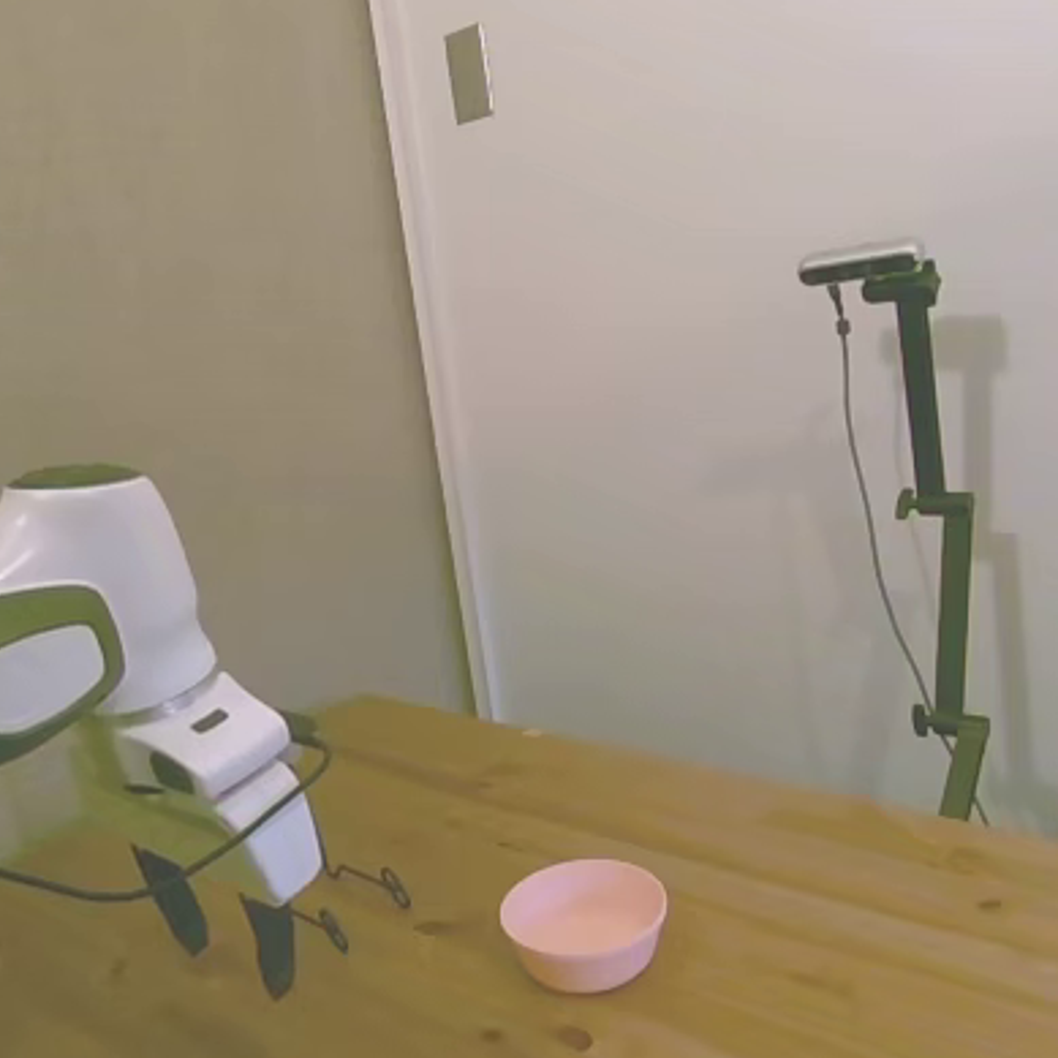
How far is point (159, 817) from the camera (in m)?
0.655
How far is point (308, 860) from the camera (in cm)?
61.7
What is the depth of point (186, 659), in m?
0.608
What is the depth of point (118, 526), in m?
0.566
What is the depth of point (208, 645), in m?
0.630
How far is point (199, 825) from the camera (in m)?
0.627
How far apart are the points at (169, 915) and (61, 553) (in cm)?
29.6
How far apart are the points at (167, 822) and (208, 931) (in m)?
0.131
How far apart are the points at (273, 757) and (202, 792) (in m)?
0.045
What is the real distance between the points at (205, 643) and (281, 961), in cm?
21.2
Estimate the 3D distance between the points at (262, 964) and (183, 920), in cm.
9.0
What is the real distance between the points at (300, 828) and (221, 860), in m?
0.056
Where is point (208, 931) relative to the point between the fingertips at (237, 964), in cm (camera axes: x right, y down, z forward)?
-2.8, -1.3, 2.8
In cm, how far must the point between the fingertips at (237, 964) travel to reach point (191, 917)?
4.7
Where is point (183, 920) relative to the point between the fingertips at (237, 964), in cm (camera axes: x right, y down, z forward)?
-4.0, -2.6, 1.0
